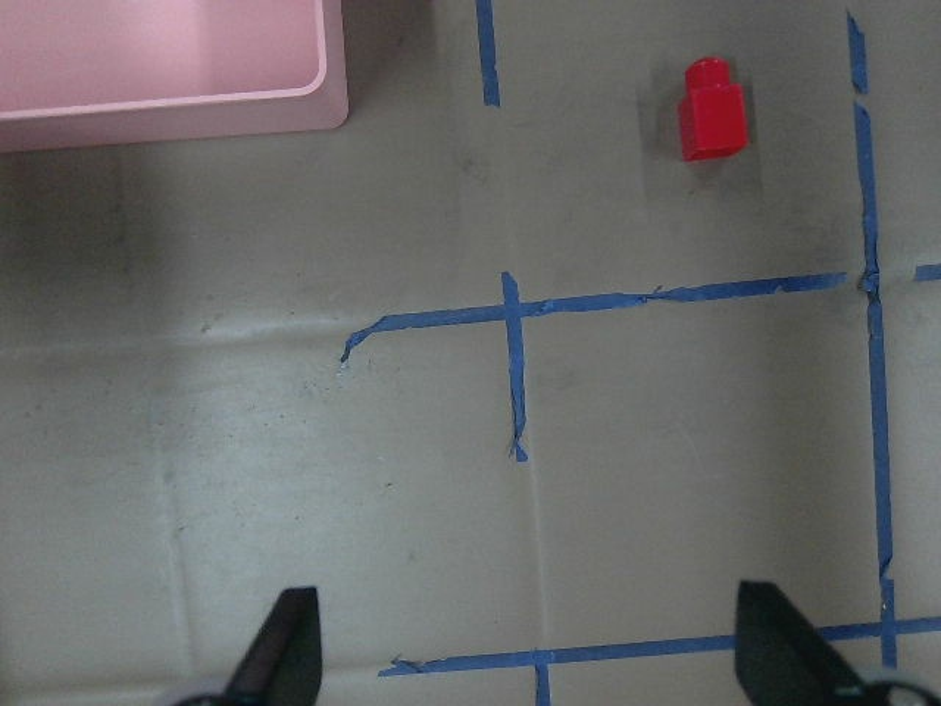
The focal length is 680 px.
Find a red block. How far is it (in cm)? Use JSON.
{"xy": [713, 109], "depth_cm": 41.4}
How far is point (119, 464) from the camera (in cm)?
47.0
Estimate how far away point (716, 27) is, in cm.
44.2
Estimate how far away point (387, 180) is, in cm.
45.3
